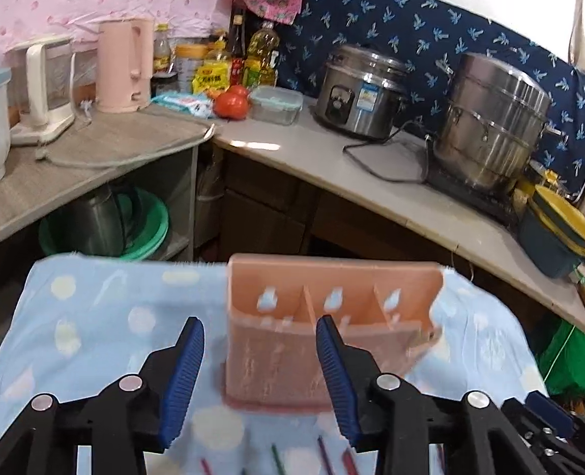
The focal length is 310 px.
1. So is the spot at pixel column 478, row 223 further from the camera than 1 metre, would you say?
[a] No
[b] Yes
[a]
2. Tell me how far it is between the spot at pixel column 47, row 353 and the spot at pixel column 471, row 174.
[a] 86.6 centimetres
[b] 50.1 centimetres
[a]
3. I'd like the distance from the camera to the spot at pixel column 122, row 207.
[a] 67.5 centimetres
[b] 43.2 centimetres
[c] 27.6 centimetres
[a]
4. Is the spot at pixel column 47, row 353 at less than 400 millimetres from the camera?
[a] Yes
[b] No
[a]
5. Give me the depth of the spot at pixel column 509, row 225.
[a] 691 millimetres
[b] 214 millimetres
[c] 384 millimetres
[a]
